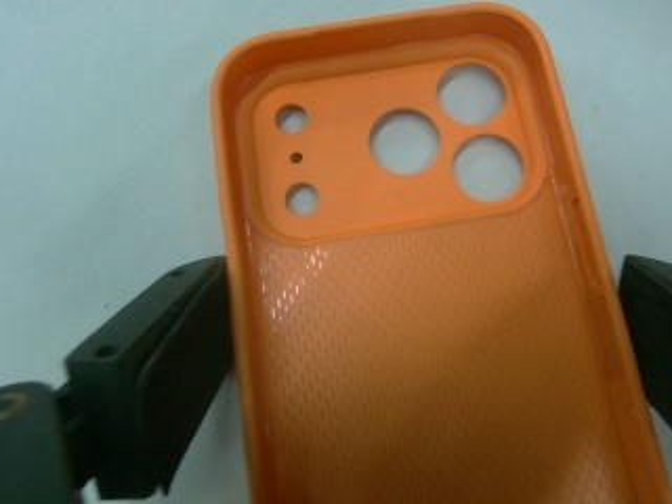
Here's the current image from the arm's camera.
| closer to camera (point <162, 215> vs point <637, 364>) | point <637, 364> |
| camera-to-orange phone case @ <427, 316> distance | 9 cm |
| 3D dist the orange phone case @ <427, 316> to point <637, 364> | 4 cm |
